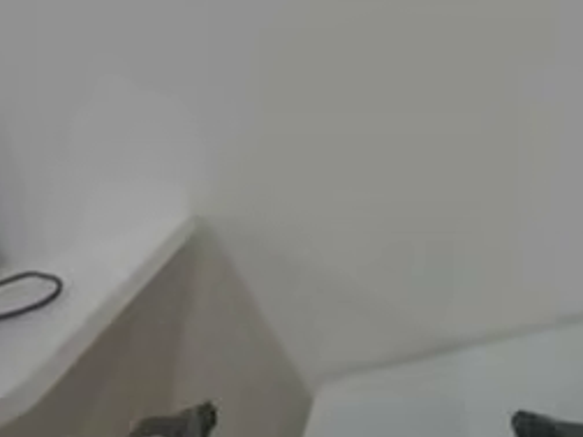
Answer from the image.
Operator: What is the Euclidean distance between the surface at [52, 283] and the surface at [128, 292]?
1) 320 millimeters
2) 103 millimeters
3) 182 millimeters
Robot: 2)
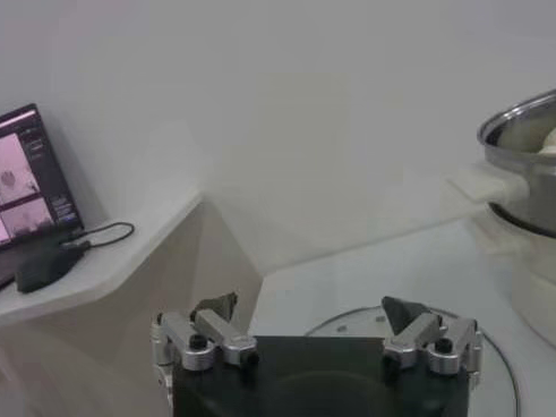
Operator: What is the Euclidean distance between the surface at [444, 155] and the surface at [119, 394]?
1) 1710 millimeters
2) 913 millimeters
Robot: 2)
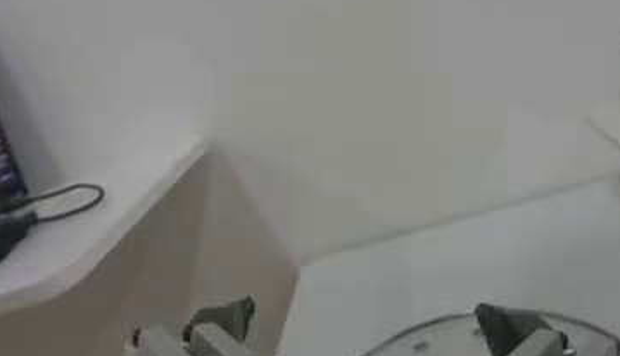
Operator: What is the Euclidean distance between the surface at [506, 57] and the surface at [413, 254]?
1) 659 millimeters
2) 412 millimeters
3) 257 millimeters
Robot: 3)
